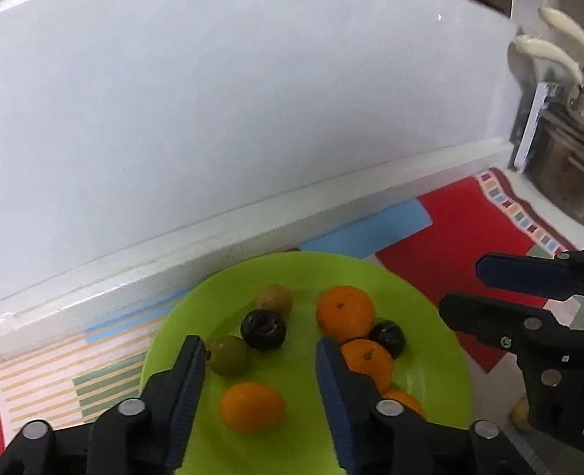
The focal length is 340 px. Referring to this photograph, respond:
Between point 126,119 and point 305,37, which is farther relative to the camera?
point 305,37

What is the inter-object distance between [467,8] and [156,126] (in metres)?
0.324

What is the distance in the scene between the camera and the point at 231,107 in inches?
7.97

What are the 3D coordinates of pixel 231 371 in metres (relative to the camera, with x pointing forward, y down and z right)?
(0.196, 0.084, -0.037)

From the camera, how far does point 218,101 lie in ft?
0.641

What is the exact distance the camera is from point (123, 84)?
0.155 meters

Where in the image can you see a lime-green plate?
(442,385)

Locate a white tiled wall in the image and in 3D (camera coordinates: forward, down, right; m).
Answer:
(181, 109), at (0.185, -0.079, -0.065)

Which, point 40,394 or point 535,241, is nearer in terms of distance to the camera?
point 40,394

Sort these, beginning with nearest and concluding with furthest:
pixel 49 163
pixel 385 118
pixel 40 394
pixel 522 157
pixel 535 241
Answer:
pixel 49 163
pixel 40 394
pixel 385 118
pixel 535 241
pixel 522 157

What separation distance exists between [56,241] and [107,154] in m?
0.070

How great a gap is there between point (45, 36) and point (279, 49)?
0.142 m

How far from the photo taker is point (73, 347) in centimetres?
20.1

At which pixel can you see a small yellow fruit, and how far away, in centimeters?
(522, 414), 16.9 centimeters

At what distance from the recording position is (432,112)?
0.315m

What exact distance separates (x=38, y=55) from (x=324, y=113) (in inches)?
7.90

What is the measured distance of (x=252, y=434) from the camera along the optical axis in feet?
0.575

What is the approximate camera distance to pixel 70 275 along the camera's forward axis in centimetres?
20.0

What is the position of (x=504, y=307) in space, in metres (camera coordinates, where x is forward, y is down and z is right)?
(0.109, 0.025, 0.084)

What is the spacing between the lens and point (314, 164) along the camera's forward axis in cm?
27.1

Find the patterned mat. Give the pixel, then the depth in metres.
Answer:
[455,227], 0.336 metres
